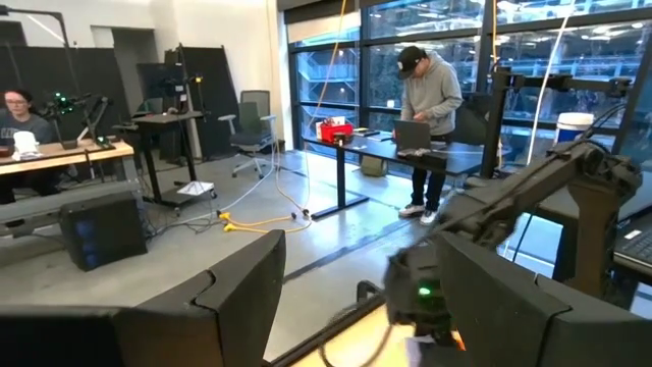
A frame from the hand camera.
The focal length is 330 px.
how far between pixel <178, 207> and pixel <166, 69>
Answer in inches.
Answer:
54.2 inches.
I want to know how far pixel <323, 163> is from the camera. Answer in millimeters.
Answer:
5036 millimeters.
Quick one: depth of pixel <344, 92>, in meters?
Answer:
4.870 meters.
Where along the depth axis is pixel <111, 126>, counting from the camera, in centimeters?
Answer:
326.9 centimeters.
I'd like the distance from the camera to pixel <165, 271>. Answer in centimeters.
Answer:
241.4 centimeters.
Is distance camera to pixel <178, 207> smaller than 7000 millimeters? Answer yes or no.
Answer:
Yes.
